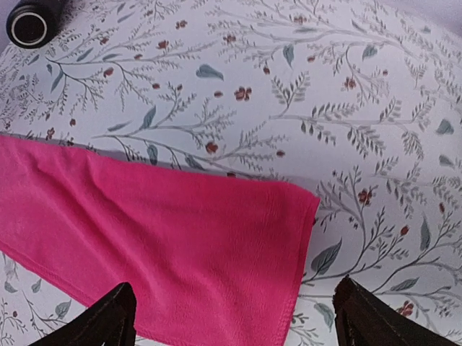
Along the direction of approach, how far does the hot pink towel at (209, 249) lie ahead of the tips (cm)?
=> Around 7.4 cm forward.
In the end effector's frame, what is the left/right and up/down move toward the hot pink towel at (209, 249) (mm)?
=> You'd move 18 mm to the left and 41 mm down.
